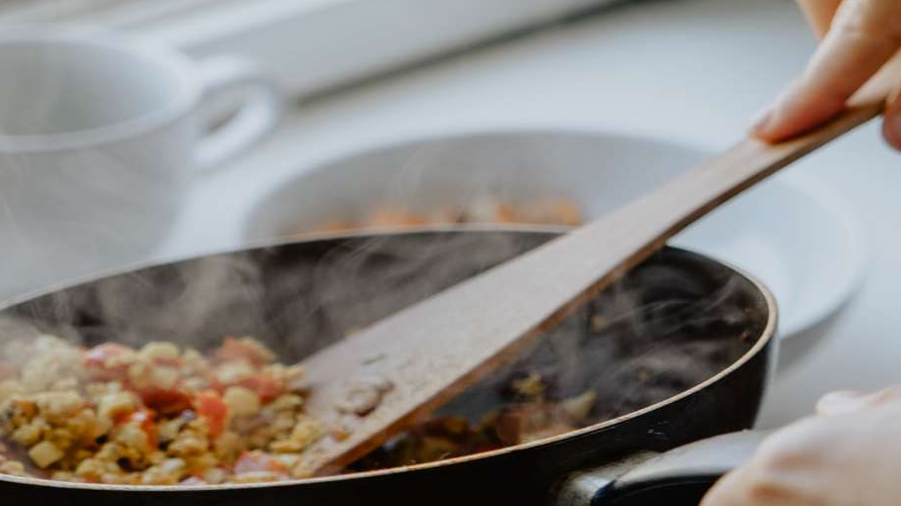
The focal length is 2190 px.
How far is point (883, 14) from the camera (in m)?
0.639
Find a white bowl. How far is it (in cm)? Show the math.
Location: (601, 183)
Endpoints: (258, 197), (864, 242)
Span in pixels = √((864 - 258)² + (242 - 197)²) = 608 px
Real span ≈ 22.0 cm
Depth = focal length · real span / span in pixels = 2190 · 22.0 / 608 = 79.2 cm
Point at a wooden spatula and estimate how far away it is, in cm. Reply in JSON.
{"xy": [547, 280], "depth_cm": 62.3}
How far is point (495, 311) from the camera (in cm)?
62.0
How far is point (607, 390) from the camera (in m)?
0.654
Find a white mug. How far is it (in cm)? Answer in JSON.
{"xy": [48, 148], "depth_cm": 70.9}
